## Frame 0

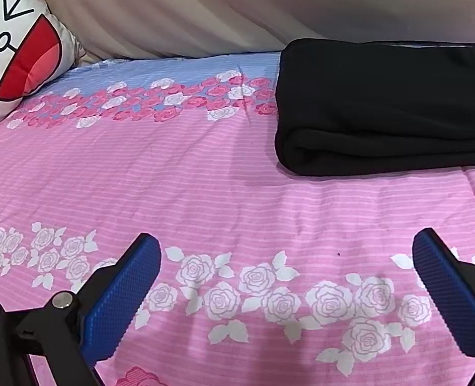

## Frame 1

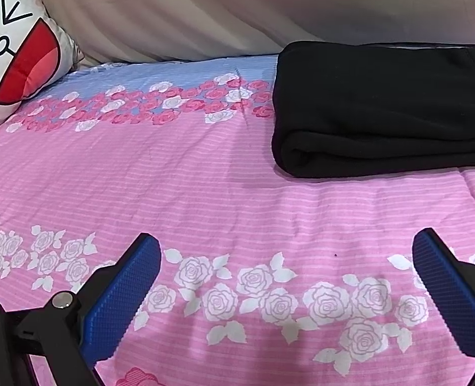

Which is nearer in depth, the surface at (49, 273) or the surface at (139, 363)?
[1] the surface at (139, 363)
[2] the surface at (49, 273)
1
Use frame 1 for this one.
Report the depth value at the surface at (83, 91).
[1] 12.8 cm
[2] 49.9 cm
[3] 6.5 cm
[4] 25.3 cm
2
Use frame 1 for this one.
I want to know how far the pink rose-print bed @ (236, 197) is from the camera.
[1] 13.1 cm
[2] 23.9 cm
2
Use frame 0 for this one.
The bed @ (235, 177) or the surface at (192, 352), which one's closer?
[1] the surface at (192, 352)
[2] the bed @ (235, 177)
1
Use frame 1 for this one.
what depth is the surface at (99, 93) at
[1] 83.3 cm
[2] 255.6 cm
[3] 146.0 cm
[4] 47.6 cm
4
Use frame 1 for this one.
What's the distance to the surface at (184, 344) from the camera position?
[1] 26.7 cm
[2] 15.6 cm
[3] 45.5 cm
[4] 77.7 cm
2
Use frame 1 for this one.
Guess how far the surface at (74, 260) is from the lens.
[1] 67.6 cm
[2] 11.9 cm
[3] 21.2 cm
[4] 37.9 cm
3
